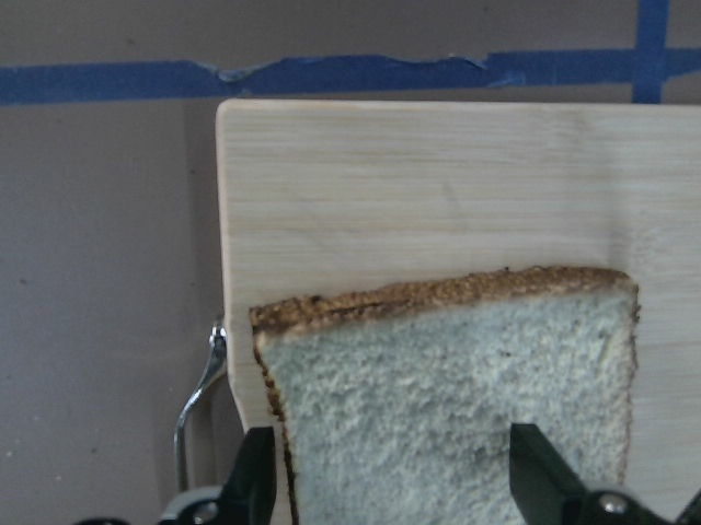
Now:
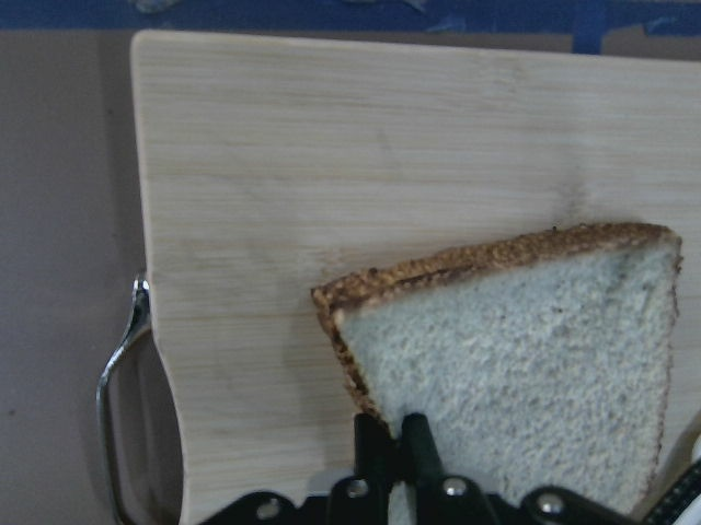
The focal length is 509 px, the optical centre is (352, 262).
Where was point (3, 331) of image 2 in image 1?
[90, 375]
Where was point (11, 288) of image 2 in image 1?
[99, 334]
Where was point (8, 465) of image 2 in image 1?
[89, 501]
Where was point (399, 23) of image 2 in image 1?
[461, 80]
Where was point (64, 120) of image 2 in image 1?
[151, 180]
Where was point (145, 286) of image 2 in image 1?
[222, 332]
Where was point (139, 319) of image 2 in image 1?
[216, 364]
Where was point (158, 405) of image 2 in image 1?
[229, 445]
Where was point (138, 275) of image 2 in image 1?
[216, 322]
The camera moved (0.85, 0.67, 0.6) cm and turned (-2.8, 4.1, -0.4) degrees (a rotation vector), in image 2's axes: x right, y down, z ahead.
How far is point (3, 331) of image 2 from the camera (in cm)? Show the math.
Match in image 1: (90, 375)
Lens distortion: small
With the camera's turn undone = (90, 375) rotated by (2.8, -4.1, 0.4) degrees = (44, 351)
Shift in x = 44 - 3 = 41 px
Pixels from centre = 44 - 352 = -308 px
Depth = (focal length * move right - pixels from centre * move ahead) / shift = (509 * 0.85 - (-308) * 0.6) / 41 = (432.65 - (-184.8)) / 41 = 617.45 / 41 = 15.1 cm
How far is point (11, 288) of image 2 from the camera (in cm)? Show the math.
Match in image 1: (99, 334)
Lens distortion: small
With the camera's turn undone = (99, 334) rotated by (2.8, -4.1, 0.4) degrees = (53, 309)
Shift in x = 53 - 11 = 42 px
Pixels from centre = 53 - 352 = -299 px
Depth = (focal length * move right - pixels from centre * move ahead) / shift = (509 * 0.85 - (-299) * 0.6) / 42 = (432.65 - (-179.4)) / 42 = 612.05 / 42 = 14.6 cm
